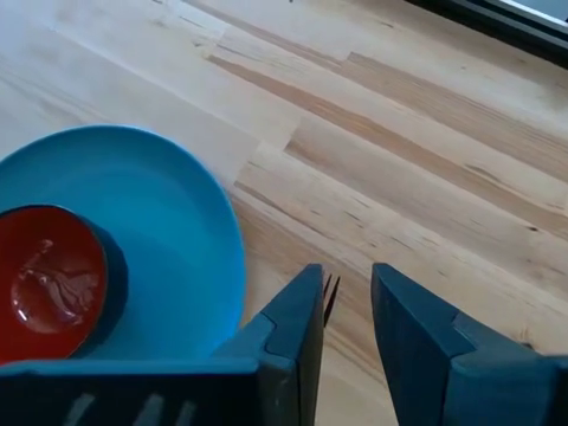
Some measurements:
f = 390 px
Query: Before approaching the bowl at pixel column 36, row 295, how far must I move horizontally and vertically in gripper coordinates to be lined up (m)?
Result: left 0.231 meters, then down 0.111 meters
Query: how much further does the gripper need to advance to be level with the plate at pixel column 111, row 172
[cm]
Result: 24.5 centimeters
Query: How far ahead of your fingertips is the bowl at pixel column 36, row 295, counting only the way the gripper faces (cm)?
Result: 16.5 centimeters
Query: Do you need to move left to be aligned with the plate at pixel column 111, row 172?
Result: yes
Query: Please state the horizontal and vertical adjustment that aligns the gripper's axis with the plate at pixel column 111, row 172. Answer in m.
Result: left 0.195 meters, then down 0.031 meters
